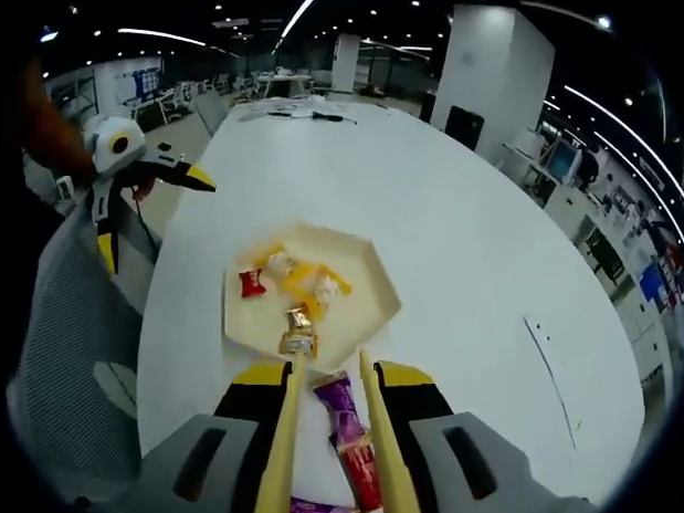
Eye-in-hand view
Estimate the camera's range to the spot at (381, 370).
0.093 metres
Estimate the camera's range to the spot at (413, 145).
0.812 metres
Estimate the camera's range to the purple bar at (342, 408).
0.186 metres
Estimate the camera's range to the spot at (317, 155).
0.609 metres
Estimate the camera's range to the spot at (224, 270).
0.305 metres
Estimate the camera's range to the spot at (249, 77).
4.449 metres
